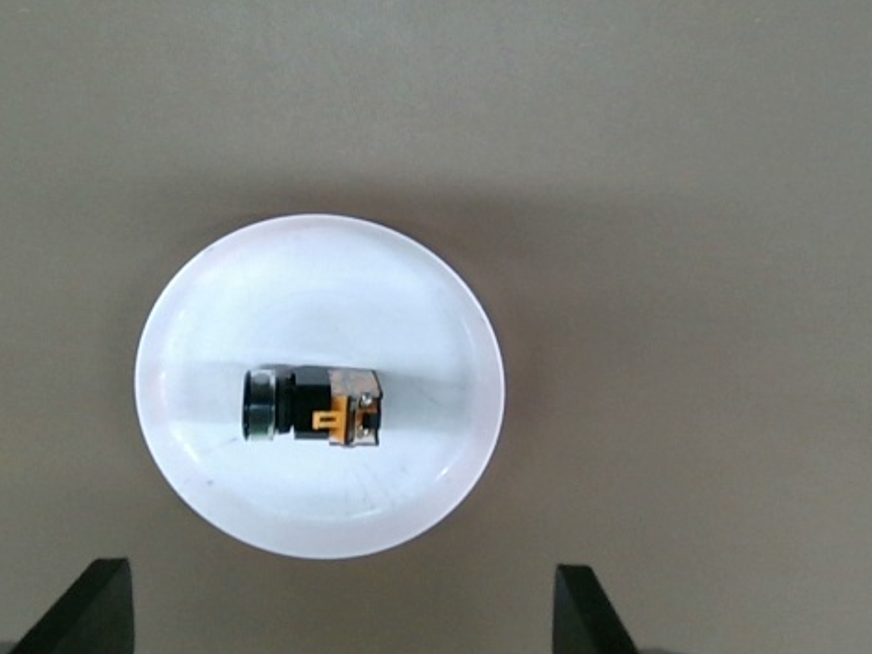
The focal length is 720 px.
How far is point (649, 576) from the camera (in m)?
0.411
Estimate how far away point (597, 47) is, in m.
0.335
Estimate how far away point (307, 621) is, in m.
0.419
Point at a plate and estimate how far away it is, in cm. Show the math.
Pixel: (331, 290)
Edges: (136, 387), (502, 387)
Size in the image = 502 − 136 = 366 px
Actual size ≈ 18.4 cm
Distance from the camera = focal length × actual size / size in the image = 720 × 18.4 / 366 = 36.2 cm
